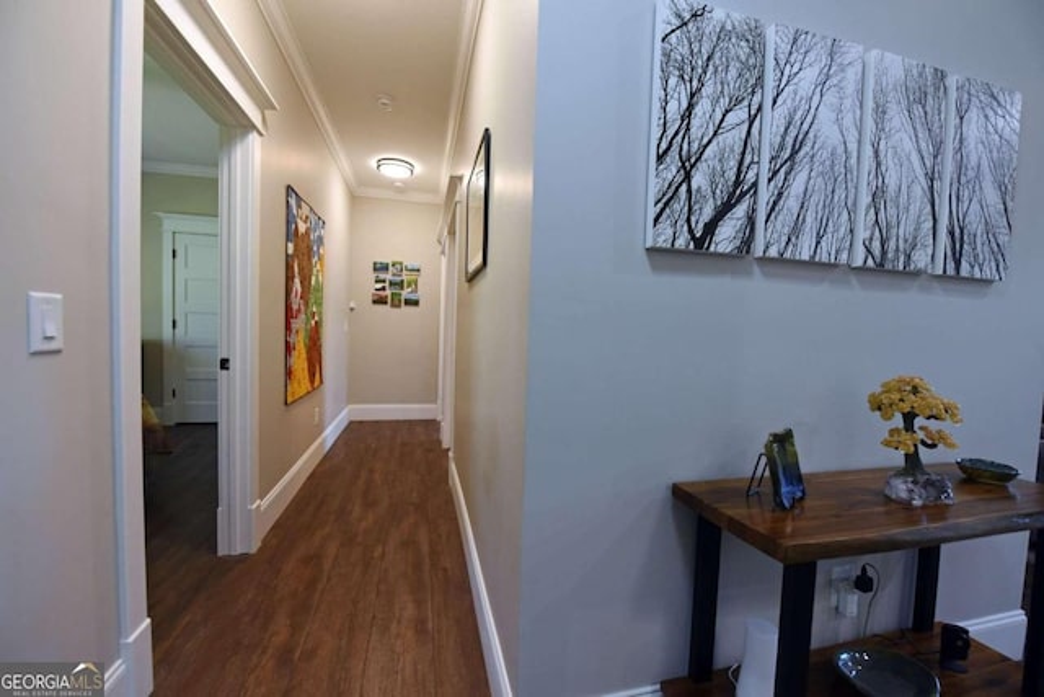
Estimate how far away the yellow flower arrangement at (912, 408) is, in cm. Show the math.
Edge pixels: (868, 408), (960, 408)
Actual size ≈ 24.6 cm
Size in pixels = 960 − 868 = 92 px
Focal length ≈ 440 px
Depth = focal length × actual size ÷ size in pixels = 440 × 24.6 ÷ 92 = 117.7 cm
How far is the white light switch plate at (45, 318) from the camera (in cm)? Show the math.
Edge pixels: (44, 292), (46, 353)
Actual size ≈ 14.1 cm
Size in pixels = √((46 − 44)² + (353 − 292)²) = 61 px
Depth = focal length × actual size ÷ size in pixels = 440 × 14.1 ÷ 61 = 101.7 cm
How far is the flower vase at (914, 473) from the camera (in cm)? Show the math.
Edge pixels: (883, 488), (952, 488)
Actual size ≈ 18.2 cm
Size in pixels = 952 − 883 = 69 px
Depth = focal length × actual size ÷ size in pixels = 440 × 18.2 ÷ 69 = 116.1 cm
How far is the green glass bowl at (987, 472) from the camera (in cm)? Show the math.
Edge pixels: (955, 464), (1019, 475)
Actual size ≈ 19.2 cm
Size in pixels = √((1019 − 955)² + (475 − 464)²) = 65 px
Depth = focal length × actual size ÷ size in pixels = 440 × 19.2 ÷ 65 = 130.0 cm
